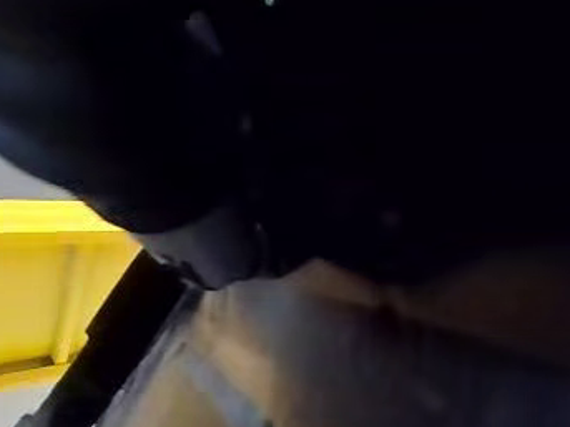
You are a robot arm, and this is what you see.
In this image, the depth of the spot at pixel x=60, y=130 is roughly 74 mm.
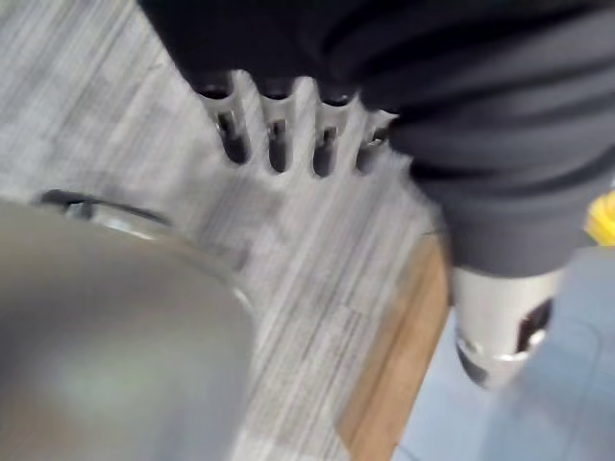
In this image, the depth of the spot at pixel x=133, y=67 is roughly 508 mm.
